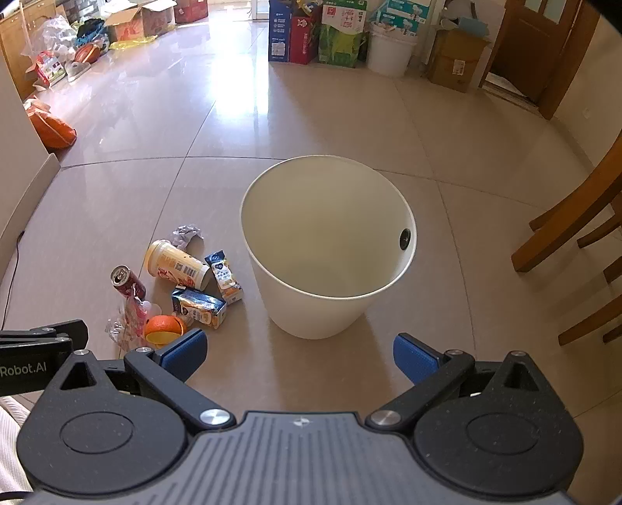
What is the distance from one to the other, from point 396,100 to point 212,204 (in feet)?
2.998

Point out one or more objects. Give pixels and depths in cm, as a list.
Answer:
- white bin (330, 249): 59.1 cm

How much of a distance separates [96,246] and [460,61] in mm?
1802

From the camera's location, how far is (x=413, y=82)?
120.7 cm

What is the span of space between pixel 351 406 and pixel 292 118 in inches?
34.99

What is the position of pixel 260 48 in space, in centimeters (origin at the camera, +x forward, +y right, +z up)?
(125.1, -27.6, 122.9)

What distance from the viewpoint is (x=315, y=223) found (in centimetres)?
54.5

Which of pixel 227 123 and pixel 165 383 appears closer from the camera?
pixel 165 383

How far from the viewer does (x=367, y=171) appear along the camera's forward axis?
0.422m

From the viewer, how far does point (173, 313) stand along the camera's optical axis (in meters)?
0.531

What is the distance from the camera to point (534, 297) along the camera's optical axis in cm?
66.9

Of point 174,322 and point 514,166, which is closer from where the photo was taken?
point 174,322

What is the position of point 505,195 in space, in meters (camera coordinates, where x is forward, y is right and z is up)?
(0.859, 0.709, 0.270)

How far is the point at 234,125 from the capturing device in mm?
864

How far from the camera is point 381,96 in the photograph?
106.9 centimetres

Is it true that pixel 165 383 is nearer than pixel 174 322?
Yes

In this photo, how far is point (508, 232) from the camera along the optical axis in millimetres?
773

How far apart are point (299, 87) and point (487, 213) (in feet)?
2.849
